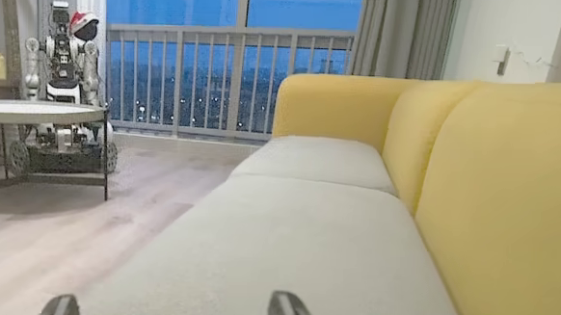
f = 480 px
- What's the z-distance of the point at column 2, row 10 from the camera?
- approx. 289.9 cm
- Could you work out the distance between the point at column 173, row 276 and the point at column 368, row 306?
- approx. 27.8 cm
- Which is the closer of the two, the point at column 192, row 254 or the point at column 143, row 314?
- the point at column 143, row 314
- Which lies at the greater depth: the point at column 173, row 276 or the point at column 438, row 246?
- the point at column 438, row 246
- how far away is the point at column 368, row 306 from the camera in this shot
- approx. 68.7 cm
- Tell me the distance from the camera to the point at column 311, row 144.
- approx. 221.9 cm
